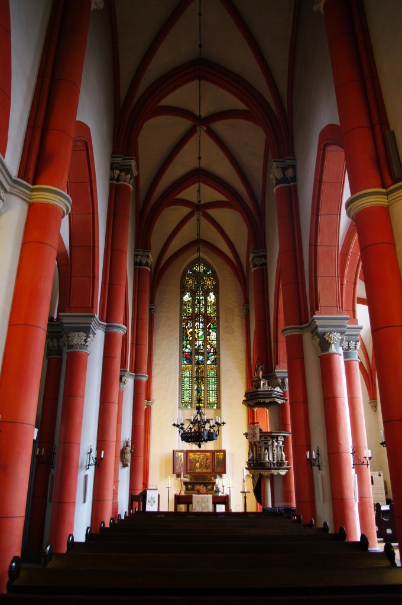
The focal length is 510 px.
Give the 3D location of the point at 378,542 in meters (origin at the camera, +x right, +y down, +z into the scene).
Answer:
(5.30, 7.17, 15.11)

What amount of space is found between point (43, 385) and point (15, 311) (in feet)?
25.9

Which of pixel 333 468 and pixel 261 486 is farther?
pixel 261 486

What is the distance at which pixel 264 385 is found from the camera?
14539 mm

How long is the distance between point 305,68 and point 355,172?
20.2 feet

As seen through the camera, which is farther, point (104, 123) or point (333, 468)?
point (104, 123)

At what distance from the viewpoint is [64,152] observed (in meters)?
7.34

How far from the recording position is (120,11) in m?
12.6

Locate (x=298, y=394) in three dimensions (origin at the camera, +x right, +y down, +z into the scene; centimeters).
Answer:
(219, 207, 1133)

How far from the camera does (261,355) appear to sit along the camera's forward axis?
683 inches

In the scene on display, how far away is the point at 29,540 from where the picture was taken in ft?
35.7

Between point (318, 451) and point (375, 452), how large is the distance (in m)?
16.2

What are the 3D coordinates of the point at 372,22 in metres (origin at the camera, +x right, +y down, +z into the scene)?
(2.67, -4.37, 7.91)

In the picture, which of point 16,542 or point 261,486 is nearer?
point 16,542

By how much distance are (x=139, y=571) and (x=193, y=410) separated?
17933 millimetres

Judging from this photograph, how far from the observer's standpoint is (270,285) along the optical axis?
17.6m

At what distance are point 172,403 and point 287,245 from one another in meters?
12.5

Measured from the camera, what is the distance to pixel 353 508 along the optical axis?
9.70 m

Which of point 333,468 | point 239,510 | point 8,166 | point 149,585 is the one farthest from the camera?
point 239,510

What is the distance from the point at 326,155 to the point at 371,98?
327 centimetres

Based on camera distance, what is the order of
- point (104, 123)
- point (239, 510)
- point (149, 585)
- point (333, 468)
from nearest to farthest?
point (149, 585), point (333, 468), point (104, 123), point (239, 510)

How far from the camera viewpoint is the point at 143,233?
19.0 m

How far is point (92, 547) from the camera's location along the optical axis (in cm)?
675
